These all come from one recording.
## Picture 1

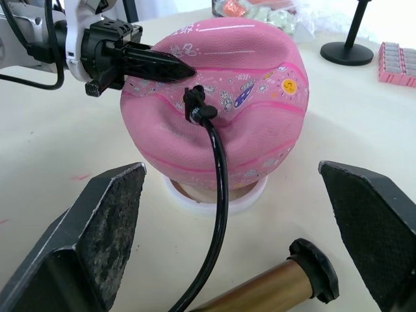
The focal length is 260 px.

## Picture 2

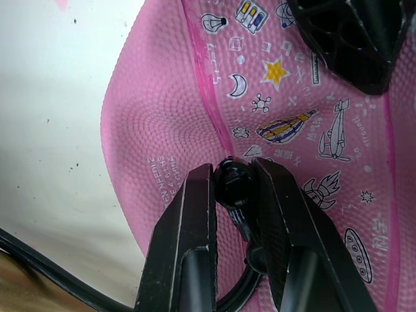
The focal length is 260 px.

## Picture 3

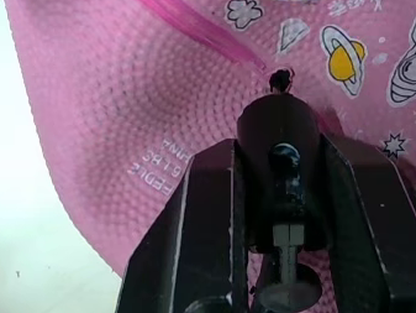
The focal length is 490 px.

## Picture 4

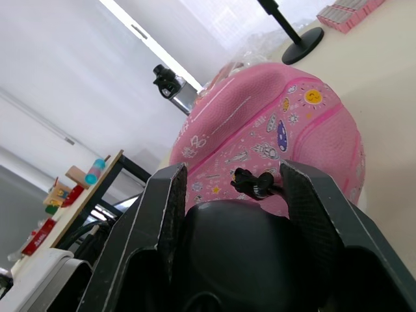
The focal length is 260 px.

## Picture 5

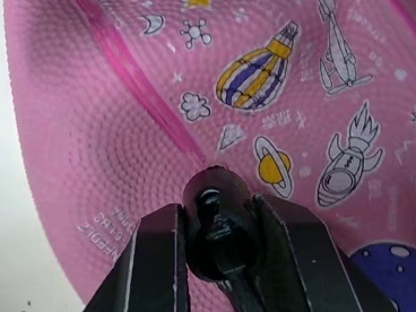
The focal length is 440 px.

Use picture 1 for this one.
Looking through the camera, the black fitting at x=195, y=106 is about 195mm away.
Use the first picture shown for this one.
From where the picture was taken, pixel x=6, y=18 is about 217mm away.
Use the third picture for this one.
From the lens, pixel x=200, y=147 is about 110mm away.
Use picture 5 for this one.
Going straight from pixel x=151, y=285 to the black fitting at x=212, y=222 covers 26mm.
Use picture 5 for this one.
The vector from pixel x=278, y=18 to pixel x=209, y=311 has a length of 76mm.
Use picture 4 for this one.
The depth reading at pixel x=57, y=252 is 141mm.
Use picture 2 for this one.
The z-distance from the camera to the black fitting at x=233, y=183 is 90mm.
